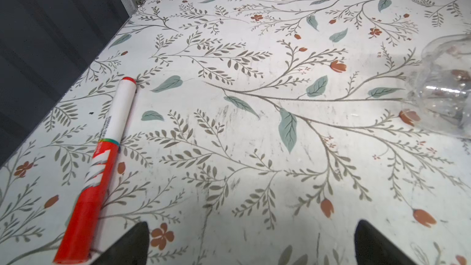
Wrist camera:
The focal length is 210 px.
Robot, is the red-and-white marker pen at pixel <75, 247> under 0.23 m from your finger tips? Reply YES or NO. YES.
